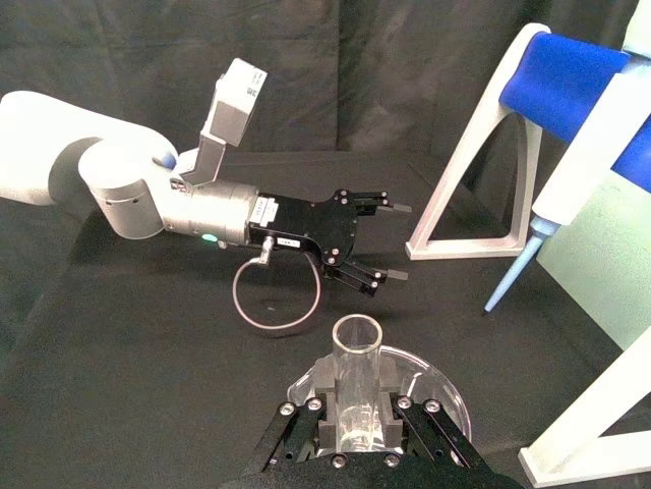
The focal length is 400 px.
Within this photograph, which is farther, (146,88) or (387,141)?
(387,141)

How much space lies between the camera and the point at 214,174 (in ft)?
1.048

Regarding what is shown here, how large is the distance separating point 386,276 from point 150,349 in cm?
23.8

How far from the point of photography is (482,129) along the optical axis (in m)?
0.429

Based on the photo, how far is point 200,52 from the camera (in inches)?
26.39

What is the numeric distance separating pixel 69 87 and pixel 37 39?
0.254 feet

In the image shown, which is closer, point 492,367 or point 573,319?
point 492,367

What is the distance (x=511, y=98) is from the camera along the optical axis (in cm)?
39.5

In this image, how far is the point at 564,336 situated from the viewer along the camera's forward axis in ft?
1.429

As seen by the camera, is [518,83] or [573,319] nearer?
[518,83]

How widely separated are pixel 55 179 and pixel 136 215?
0.078 meters

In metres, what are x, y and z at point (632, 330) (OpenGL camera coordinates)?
(0.563, -0.156, -0.727)

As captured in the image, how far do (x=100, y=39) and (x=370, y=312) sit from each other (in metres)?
0.617

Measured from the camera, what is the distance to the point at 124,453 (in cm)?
30.8

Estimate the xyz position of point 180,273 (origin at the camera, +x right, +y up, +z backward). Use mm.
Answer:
(-173, -34, -481)

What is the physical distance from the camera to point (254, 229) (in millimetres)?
362

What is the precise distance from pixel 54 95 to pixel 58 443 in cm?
61.9

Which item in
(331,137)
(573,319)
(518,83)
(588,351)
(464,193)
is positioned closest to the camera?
(518,83)

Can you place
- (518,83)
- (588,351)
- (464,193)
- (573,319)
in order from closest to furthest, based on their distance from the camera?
(518,83), (588,351), (573,319), (464,193)

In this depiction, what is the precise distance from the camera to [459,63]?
0.725 m

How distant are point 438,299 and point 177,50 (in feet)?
1.894

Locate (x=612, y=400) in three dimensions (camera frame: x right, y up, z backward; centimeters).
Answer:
(18.5, -10.0, -25.5)

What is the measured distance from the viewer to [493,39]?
0.702 metres
